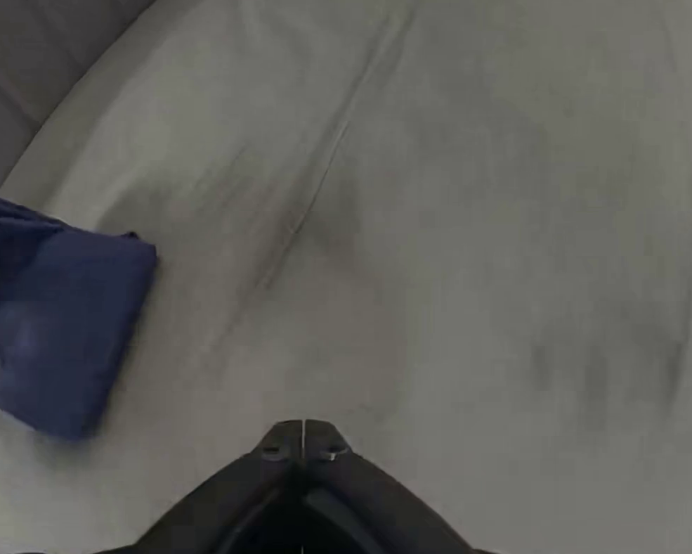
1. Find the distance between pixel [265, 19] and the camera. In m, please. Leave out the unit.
0.438
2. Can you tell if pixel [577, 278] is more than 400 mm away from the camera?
No.
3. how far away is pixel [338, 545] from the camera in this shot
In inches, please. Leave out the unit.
2.7
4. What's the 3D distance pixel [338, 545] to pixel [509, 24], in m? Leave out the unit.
0.431
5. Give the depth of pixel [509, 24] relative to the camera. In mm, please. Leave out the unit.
327
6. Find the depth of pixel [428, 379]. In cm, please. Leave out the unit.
20.8
